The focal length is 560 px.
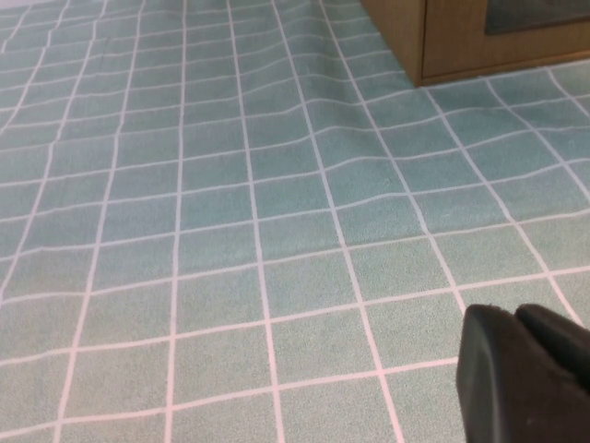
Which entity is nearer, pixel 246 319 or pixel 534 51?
pixel 246 319

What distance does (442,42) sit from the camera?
1.339 ft

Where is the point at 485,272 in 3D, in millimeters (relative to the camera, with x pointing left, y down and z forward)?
(-100, 22, 286)

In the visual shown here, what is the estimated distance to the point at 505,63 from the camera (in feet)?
1.401

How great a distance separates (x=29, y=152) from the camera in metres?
0.410

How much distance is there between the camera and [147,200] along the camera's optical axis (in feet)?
1.167

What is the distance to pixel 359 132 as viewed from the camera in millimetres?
392

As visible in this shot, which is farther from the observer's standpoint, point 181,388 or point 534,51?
point 534,51

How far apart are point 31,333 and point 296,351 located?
0.441 feet

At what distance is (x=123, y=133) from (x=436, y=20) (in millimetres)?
241

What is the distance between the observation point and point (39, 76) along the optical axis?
505 mm

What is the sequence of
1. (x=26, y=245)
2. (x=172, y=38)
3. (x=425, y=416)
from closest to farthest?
(x=425, y=416) < (x=26, y=245) < (x=172, y=38)

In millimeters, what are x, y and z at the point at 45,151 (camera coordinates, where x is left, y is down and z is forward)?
(177, -56, 408)

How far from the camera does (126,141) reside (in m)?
0.410

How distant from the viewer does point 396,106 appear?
41.3 cm

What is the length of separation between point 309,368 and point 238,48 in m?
0.349

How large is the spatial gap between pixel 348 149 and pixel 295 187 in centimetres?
5.2
